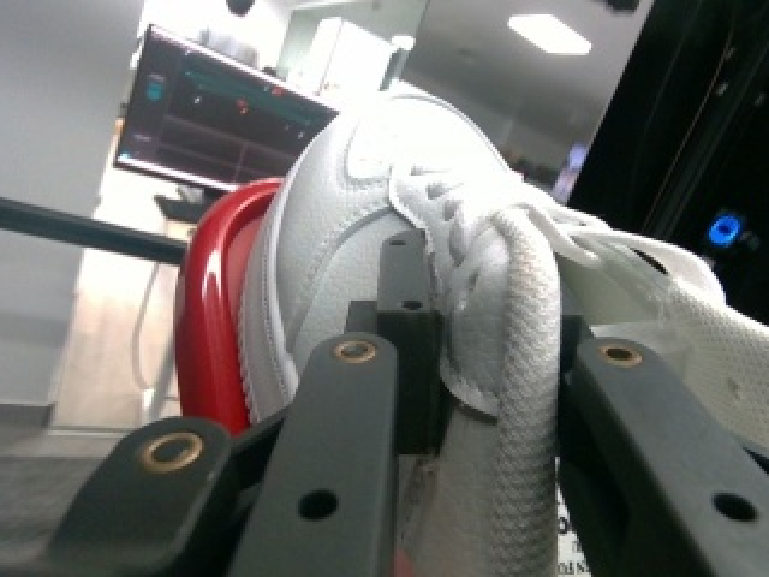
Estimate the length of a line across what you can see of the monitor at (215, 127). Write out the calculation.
Real span ~ 35.2 cm
Edges: (191, 184), (243, 65)
Span in the image = sqrt((243 - 191)**2 + (184 - 65)**2) = 130 px
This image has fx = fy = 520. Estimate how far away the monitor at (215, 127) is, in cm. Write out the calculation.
Depth = focal length * real span / span in the image = 520 * 35.2 / 130 = 140.8 cm
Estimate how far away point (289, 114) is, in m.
1.518
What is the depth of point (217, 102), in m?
1.390
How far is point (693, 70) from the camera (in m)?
1.376
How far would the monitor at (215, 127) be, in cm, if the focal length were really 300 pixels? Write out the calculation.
Depth = focal length * real span / span in the image = 300 * 35.2 / 130 = 81.2 cm
